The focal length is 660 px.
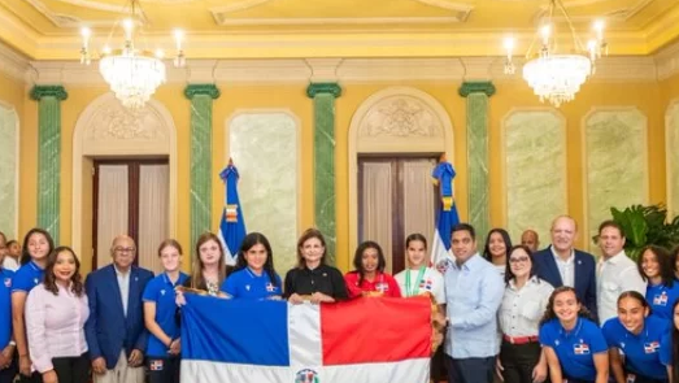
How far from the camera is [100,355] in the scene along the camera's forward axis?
3.96 meters

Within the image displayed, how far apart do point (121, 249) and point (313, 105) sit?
3.99m

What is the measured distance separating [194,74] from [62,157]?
5.88 feet

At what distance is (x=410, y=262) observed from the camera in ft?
15.0

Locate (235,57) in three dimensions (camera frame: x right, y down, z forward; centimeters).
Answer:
(-117, -150, 750)

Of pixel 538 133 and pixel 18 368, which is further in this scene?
pixel 538 133

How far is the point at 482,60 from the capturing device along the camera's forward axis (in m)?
7.60

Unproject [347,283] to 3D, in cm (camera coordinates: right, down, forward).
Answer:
(5, 61, 436)

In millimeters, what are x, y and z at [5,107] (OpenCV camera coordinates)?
(-3595, -907, 7146)

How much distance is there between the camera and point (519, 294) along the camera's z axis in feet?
13.4

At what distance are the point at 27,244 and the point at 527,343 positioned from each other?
3111mm

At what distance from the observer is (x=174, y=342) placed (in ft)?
13.2

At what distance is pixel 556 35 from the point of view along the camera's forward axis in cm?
729

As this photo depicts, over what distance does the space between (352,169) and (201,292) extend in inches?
153

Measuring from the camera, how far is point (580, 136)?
25.1 ft

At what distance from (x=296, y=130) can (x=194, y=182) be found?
4.29ft

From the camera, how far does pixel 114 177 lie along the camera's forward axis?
787cm

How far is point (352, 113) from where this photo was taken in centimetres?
767

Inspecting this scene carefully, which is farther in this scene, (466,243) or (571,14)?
(571,14)

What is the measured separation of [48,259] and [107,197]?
421cm

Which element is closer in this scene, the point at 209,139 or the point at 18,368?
the point at 18,368
